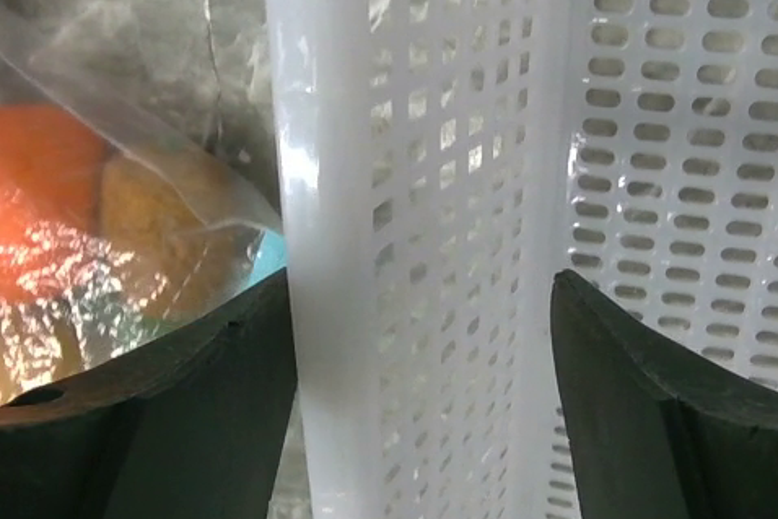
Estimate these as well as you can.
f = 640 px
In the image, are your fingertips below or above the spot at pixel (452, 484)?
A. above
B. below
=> A
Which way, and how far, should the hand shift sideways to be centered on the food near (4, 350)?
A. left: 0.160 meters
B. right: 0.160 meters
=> A
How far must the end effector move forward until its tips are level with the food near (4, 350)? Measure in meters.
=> 0.026 meters.
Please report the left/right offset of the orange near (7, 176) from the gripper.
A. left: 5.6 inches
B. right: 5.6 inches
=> A
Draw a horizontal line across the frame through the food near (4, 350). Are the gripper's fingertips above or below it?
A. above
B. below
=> A
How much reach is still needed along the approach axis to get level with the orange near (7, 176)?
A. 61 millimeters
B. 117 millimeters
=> A
